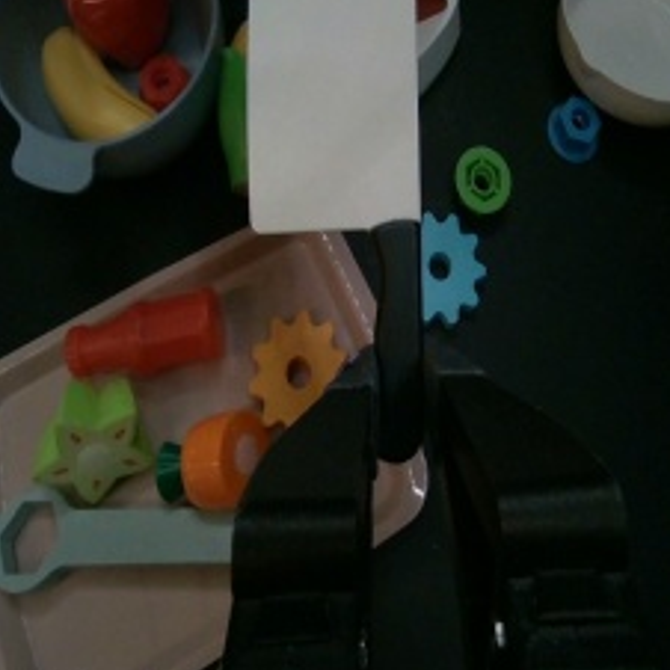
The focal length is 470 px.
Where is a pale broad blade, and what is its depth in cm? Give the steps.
Position in the image: (324, 75)
Edge pixels: (247, 83), (416, 83)
Size in the image = 416 − 247 = 169 px
Actual size ≈ 4.2 cm
Distance from the camera = focal length × actual size / size in the image = 470 × 4.2 / 169 = 11.7 cm
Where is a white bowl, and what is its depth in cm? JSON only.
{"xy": [659, 22], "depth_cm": 33.2}
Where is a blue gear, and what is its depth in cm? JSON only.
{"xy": [446, 265], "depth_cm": 29.3}
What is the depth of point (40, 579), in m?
0.225
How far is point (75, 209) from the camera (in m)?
0.296
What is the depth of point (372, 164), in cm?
11.7
